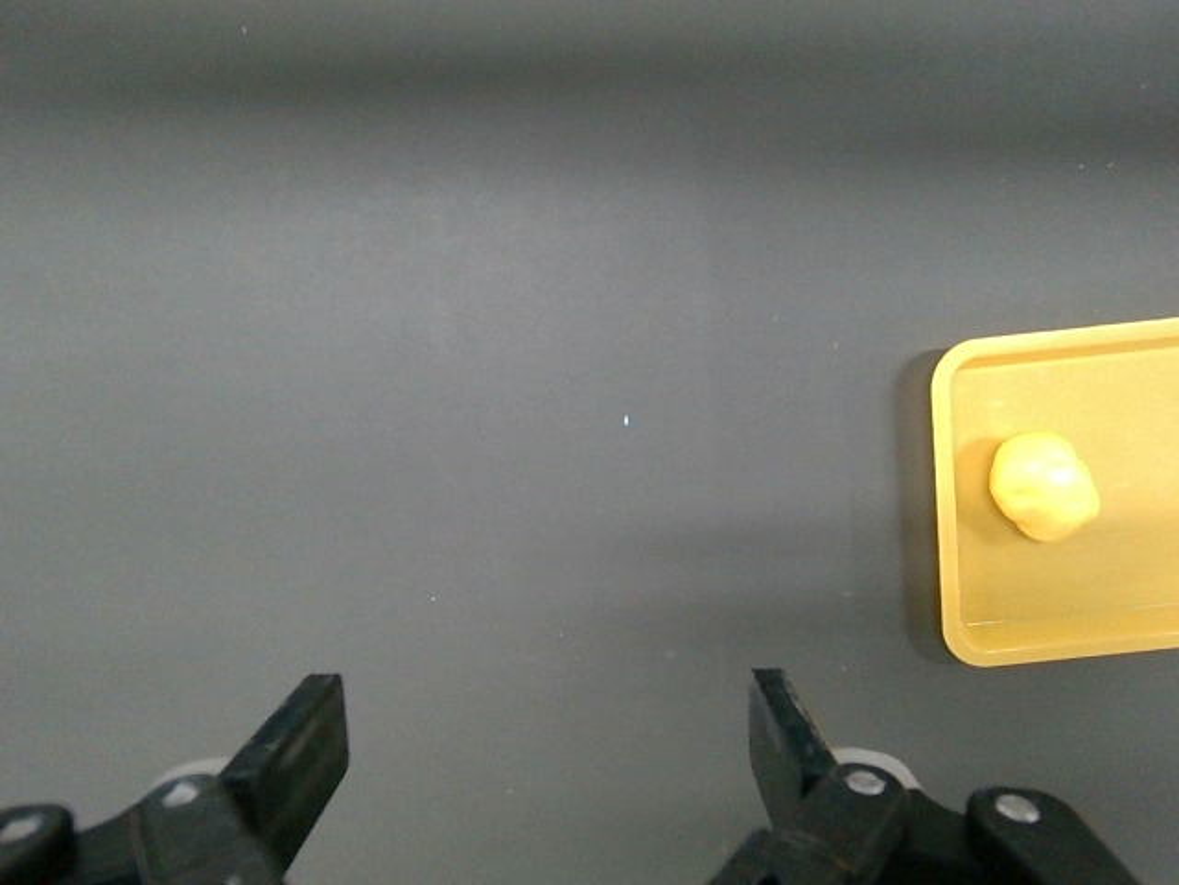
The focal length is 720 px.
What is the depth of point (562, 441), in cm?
58.3
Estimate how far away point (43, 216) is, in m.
0.564
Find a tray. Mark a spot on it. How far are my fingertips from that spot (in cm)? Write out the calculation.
Where the fingertips would meet: pixel (550, 720), depth: about 16.4 cm
Tray: pixel (1025, 600), depth: about 59.2 cm
Forward = object depth - fingertip depth = 59.2 - 16.4 = 42.8 cm
Right of the fingertips: about 37.0 cm
Down from the fingertips: about 6.3 cm
Total distance = sqrt(forward^2 + right^2 + down^2) = sqrt(42.8^2 + 37.0^2 + 6.3^2) = 56.9 cm
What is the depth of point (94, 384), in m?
0.579
